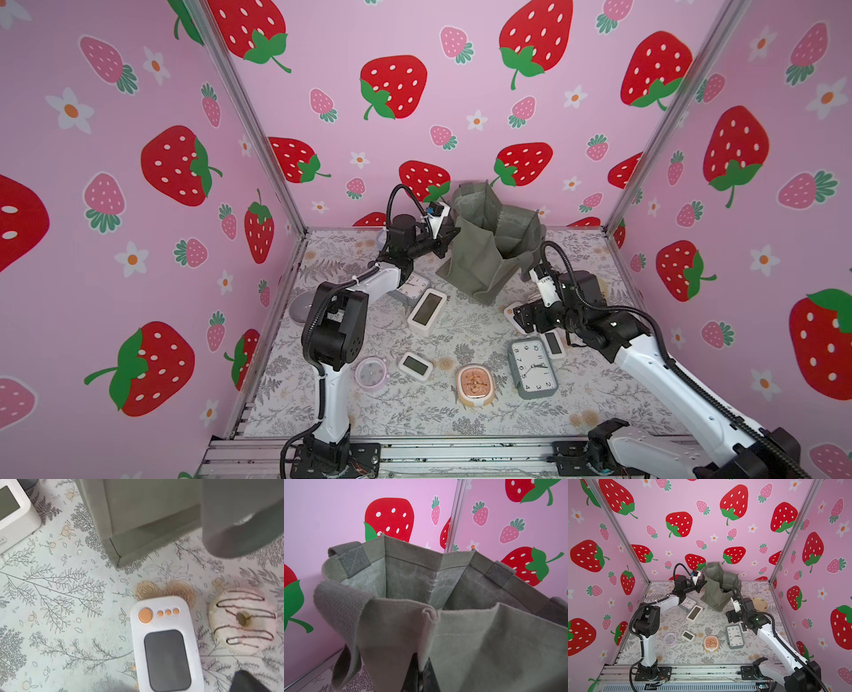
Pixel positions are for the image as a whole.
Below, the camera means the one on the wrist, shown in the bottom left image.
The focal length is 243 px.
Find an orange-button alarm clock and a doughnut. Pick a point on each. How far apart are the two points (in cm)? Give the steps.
Orange-button alarm clock: pixel (167, 652), depth ≈ 25.5 cm
Doughnut: pixel (242, 621), depth ≈ 27.0 cm
Offset in the image plane ≈ 9.1 cm
Depth offset = 27.0 - 25.5 = 1.5 cm
Straight-line distance = √(offset in the image plane² + depth offset²) = √(9.1² + 1.5²) = 9.2 cm
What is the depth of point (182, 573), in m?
0.321
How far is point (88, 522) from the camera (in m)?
0.358
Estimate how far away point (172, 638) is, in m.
0.259
